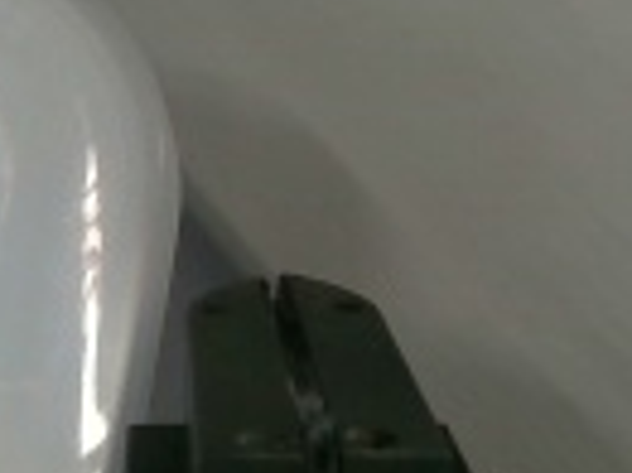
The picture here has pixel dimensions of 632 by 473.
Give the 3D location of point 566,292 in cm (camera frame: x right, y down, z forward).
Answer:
(3.6, 0.8, 15.9)

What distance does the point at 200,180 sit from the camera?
15.8 centimetres

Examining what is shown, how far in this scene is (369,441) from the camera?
0.269ft

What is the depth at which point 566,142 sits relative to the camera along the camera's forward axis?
16.9 cm

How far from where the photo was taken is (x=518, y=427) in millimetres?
149

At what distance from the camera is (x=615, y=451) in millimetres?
150

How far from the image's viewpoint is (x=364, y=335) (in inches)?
3.95

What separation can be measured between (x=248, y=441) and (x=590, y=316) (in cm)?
8.9

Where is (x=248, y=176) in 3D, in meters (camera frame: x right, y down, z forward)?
(-0.011, -0.009, 0.159)

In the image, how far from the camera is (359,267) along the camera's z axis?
0.155 m

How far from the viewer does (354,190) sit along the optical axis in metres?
0.160

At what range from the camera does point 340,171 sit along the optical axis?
0.161 meters

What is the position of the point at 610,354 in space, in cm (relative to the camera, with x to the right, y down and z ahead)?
(4.2, 1.7, 15.6)
